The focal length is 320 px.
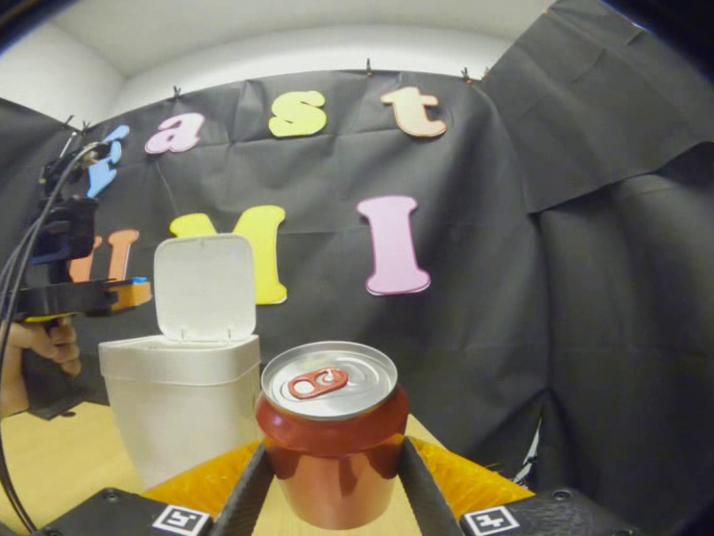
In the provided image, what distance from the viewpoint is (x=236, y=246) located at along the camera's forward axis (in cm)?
50.0

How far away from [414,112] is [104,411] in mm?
1472

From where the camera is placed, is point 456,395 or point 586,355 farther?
point 456,395

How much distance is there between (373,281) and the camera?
78.2 centimetres

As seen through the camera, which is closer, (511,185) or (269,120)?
(511,185)

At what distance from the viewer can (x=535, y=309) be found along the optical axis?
0.744 m

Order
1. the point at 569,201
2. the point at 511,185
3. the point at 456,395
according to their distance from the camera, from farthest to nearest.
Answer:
the point at 511,185, the point at 456,395, the point at 569,201

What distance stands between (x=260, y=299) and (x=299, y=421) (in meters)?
0.722

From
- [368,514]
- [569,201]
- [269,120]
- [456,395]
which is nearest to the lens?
[368,514]

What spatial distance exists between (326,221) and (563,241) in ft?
2.122

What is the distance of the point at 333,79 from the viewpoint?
3.220 feet

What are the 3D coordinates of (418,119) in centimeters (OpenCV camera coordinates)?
(20.7, -56.3, 90.0)

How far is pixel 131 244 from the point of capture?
79.0 cm

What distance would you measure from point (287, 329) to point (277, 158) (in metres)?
0.597

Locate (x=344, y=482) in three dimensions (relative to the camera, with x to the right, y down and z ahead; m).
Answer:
(-0.004, 0.097, 0.095)

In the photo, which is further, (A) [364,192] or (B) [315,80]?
(B) [315,80]

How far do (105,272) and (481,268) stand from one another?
1.152 meters

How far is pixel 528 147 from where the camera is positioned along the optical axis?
75.8 cm

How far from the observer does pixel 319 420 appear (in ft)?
0.307

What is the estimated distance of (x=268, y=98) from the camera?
96.0cm

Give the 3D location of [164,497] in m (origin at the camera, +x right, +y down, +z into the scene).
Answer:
(-0.064, 0.084, 0.059)

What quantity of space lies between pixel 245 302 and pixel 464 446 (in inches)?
28.91

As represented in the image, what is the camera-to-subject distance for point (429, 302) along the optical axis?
783 mm
